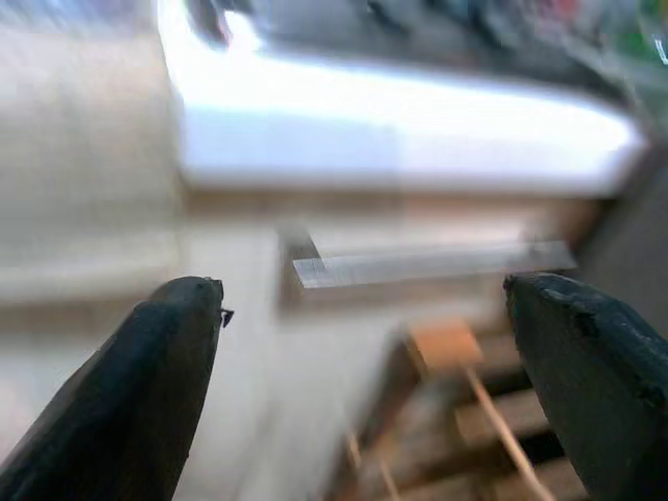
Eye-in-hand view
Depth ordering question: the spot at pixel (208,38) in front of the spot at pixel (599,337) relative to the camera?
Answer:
No.
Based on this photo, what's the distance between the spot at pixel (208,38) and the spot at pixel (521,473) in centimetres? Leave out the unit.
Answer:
28.1
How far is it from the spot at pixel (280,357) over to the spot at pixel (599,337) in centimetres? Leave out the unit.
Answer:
24.0
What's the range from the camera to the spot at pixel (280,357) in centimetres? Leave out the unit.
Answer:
28.6
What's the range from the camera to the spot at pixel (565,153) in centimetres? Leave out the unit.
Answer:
22.0
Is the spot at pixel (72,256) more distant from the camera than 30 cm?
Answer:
No.
